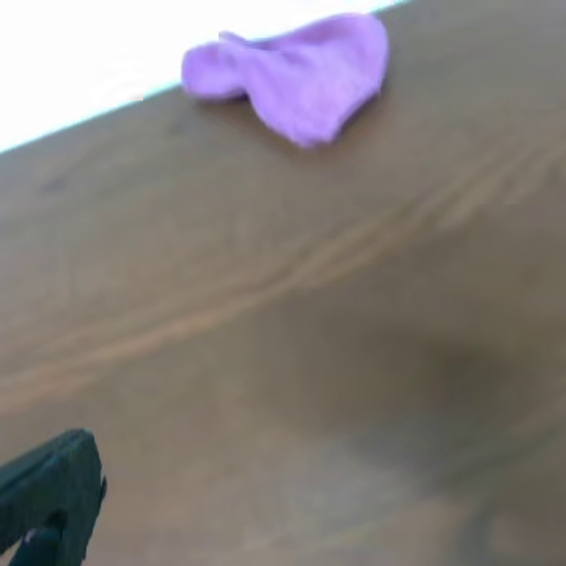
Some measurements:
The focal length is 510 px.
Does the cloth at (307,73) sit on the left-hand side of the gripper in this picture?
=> Yep.
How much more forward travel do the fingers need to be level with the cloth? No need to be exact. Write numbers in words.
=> Seventeen inches.
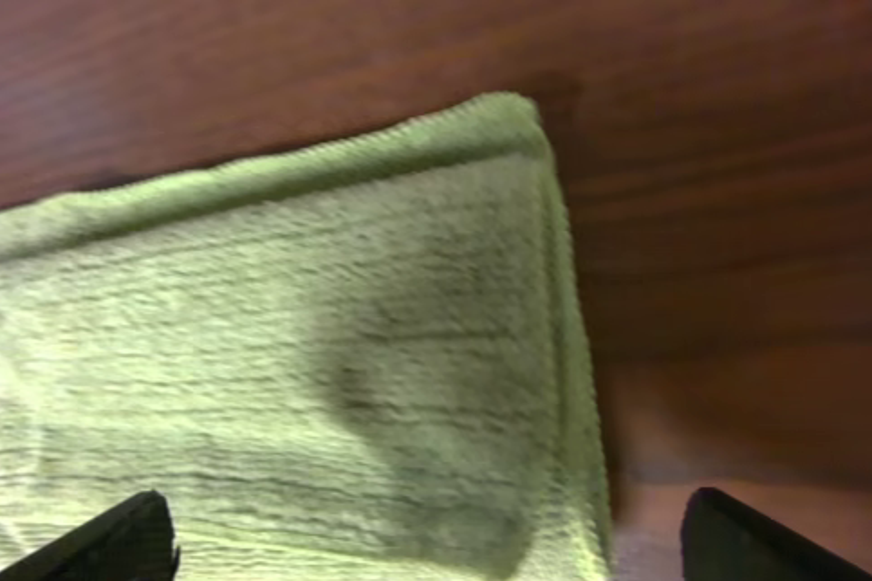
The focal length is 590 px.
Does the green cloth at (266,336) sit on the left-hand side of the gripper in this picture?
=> Yep.
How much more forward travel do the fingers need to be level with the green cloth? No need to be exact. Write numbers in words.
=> Two inches.
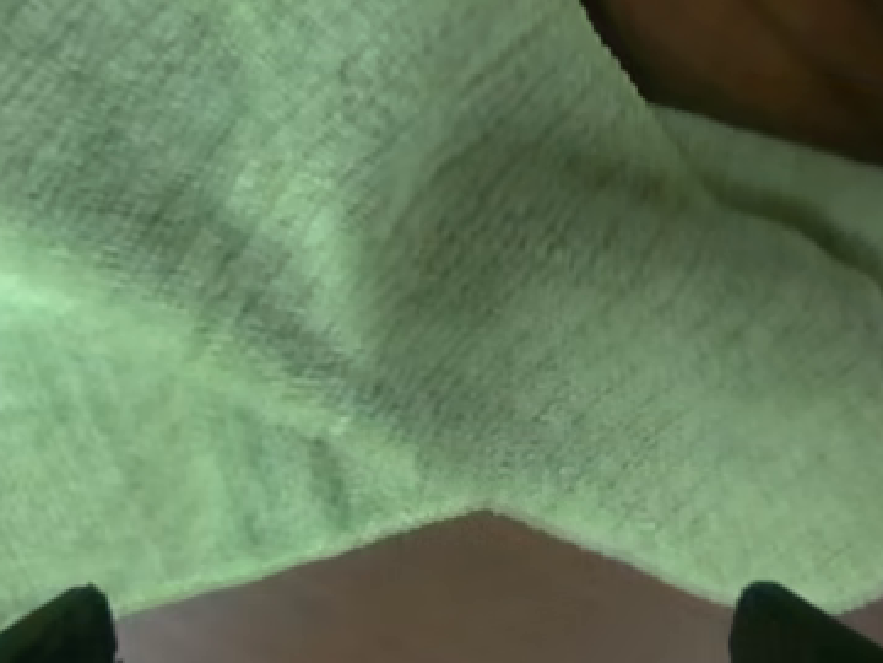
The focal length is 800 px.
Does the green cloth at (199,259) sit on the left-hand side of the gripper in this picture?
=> Yep.
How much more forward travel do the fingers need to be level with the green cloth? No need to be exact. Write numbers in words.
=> Three inches.
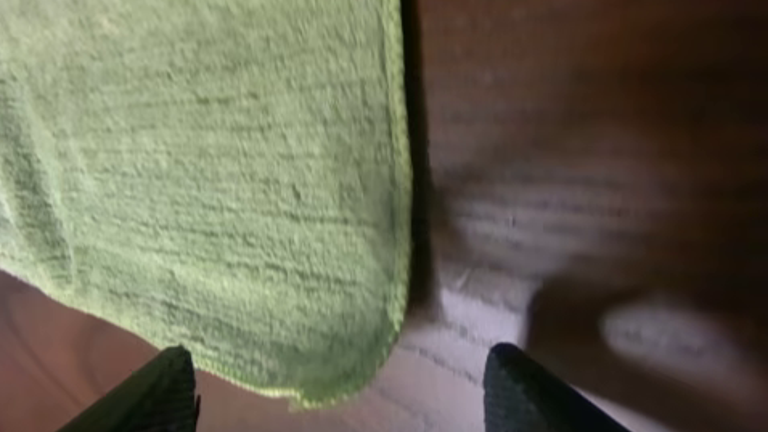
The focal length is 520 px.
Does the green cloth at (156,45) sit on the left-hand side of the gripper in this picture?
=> Yep.
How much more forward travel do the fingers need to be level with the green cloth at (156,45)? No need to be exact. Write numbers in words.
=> Three inches.
